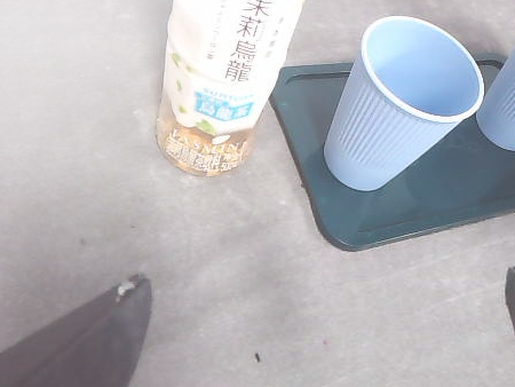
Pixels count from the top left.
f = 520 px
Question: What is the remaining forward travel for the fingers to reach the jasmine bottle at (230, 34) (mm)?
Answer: 151 mm.

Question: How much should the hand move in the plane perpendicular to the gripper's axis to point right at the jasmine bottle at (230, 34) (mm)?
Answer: Left: 49 mm and up: 40 mm.

